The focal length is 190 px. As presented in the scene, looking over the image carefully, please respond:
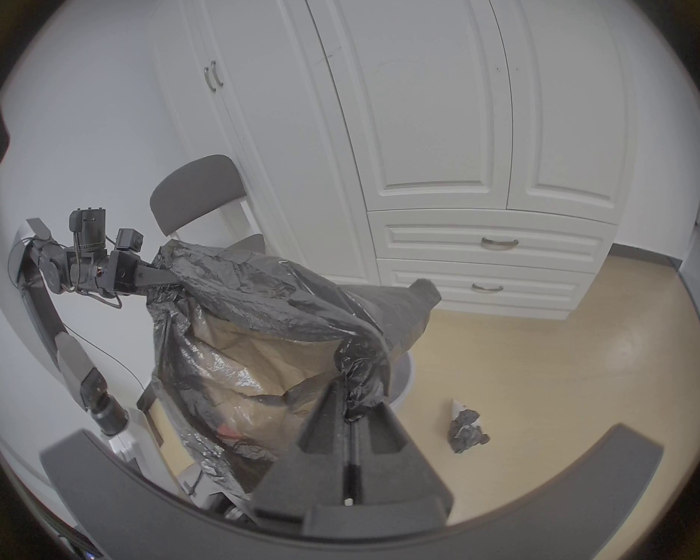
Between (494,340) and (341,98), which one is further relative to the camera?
(494,340)

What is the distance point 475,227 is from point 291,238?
2.254 ft

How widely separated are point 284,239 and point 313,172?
359mm

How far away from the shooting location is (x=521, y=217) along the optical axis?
39.9 cm

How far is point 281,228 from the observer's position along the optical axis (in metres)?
0.779

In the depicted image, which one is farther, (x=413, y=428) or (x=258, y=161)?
(x=258, y=161)

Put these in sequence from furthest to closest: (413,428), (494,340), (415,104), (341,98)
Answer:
(494,340), (413,428), (341,98), (415,104)

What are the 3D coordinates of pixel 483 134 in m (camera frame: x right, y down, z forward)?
(0.303, -0.327, 0.319)

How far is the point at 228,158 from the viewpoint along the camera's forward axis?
568 millimetres

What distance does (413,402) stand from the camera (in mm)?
538

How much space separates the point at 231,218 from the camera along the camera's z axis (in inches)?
33.57

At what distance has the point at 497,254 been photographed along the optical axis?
500 mm

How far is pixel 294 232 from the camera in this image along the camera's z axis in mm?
766

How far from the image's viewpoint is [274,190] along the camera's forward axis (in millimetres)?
647

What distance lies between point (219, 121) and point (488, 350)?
1283 mm

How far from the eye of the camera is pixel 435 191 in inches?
18.20

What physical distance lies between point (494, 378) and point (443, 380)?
7.03 inches

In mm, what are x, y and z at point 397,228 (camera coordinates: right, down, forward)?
(148, -159, 585)

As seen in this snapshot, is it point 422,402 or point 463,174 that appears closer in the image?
point 463,174

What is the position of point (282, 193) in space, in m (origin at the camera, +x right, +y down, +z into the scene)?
(-0.244, -0.314, 0.644)

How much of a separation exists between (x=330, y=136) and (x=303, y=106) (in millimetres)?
114

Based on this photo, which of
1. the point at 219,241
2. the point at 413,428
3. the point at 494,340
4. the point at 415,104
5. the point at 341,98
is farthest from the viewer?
the point at 219,241

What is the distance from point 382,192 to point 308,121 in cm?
29.4
